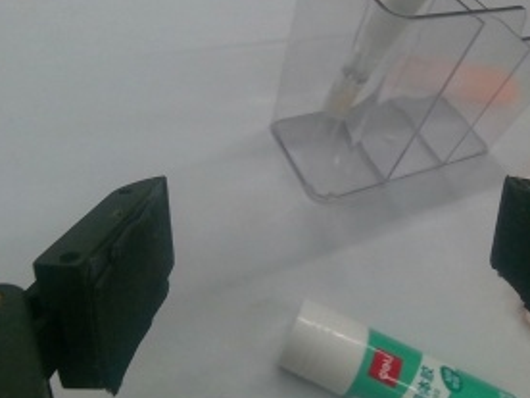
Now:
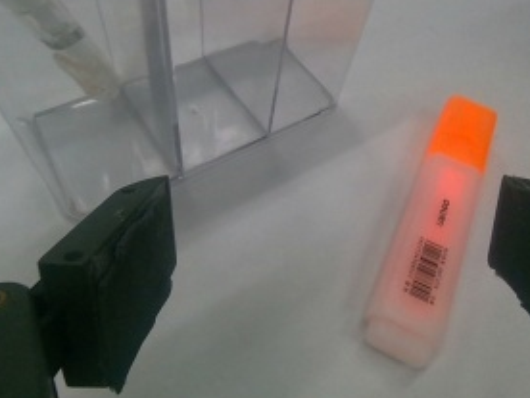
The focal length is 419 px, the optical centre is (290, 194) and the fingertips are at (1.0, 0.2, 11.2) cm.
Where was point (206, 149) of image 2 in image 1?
[398, 168]
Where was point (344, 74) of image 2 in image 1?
[501, 129]
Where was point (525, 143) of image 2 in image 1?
out of view
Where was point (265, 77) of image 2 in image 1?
[442, 125]
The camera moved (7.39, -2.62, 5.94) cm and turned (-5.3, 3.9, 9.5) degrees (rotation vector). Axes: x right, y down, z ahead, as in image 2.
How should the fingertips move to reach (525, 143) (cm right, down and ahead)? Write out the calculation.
In image 1: out of view, so can't triangulate
Estimated depth ≈ 20.4 cm
Right of the camera ≈ 11.6 cm
Down from the camera ≈ -2.5 cm
Offset = (right, down, depth) − fingertips = (11.6, -2.5, 20.4) − (1.0, 0.2, 11.2) = (10.6, -2.7, 9.2) cm
Between the fingers? no
